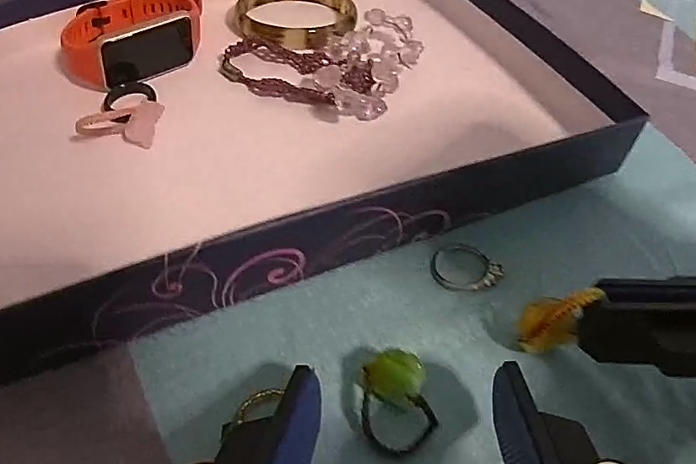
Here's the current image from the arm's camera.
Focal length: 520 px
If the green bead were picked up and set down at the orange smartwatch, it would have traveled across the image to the left.
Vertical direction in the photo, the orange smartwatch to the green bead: down.
